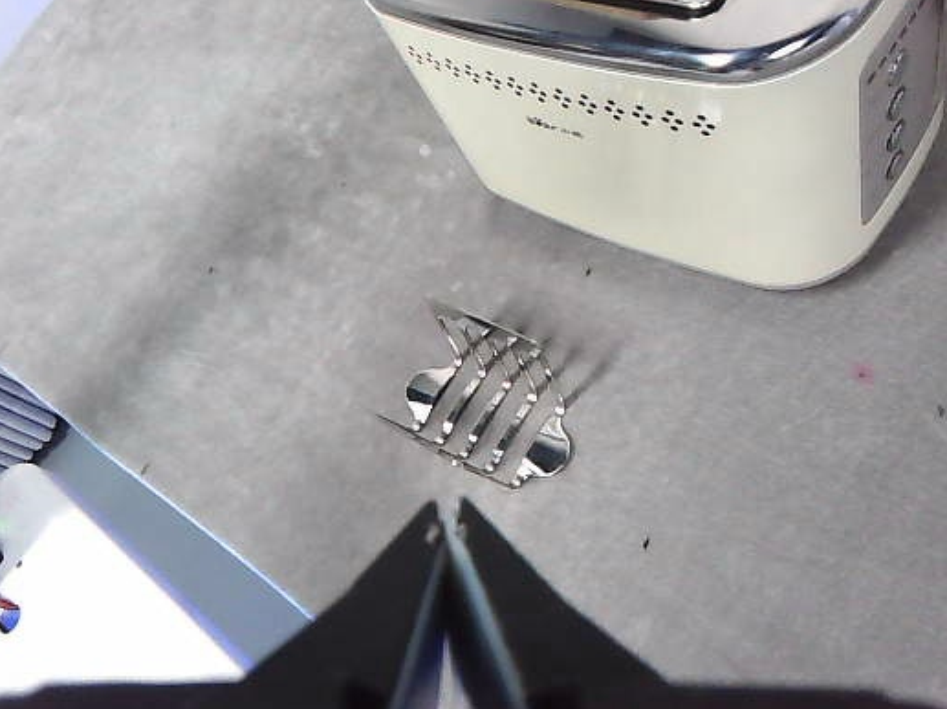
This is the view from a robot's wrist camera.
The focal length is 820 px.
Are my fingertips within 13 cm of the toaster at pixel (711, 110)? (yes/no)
No.
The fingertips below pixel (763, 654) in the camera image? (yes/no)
No.
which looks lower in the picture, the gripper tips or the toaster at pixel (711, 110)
The gripper tips.
